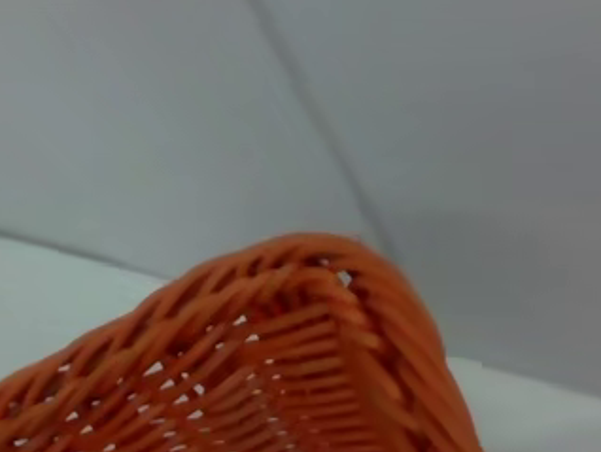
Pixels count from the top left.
distance from camera to pixel (424, 8)?
A: 5.0 in B: 20.6 in C: 10.2 in D: 41.7 in
C
Tell me how far into the scene pixel (101, 82) sits, measured from the camera.
A: 10.2 in B: 14.4 in C: 7.2 in D: 5.1 in
B
How far away from the viewer does pixel (569, 184) sit?
A: 22.9 in B: 47.3 in C: 5.4 in D: 11.1 in
D
Is the gap between the camera and pixel (360, 103) smaller than 7 in?
A: Yes B: No
B
I want to know how far pixel (295, 216) is from the camera.
A: 14.4 in B: 20.6 in
A
From where this photo was taken, how far away is pixel (197, 161)?
A: 21.4 in B: 45.4 in C: 14.7 in D: 31.1 in
C
How much is the distance from pixel (549, 190) to pixel (360, 103)?
A: 1.1 in B: 2.1 in
B
